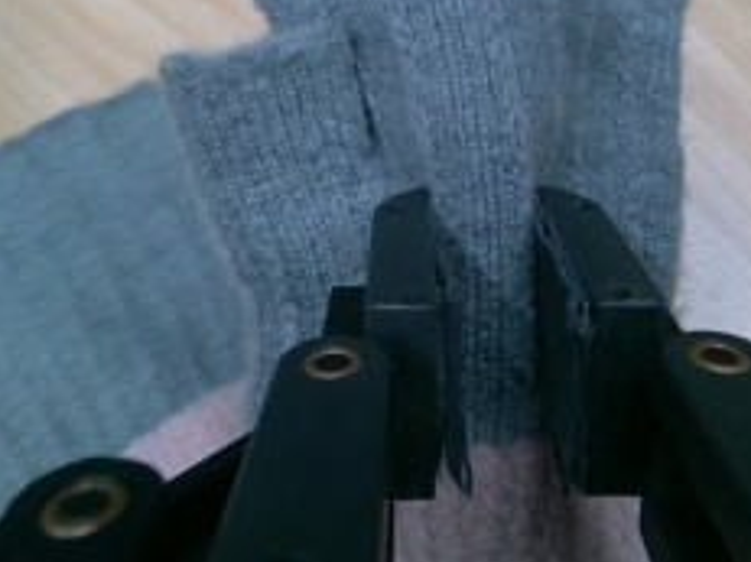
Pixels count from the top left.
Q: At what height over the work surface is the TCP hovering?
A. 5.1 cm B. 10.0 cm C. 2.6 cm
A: B.
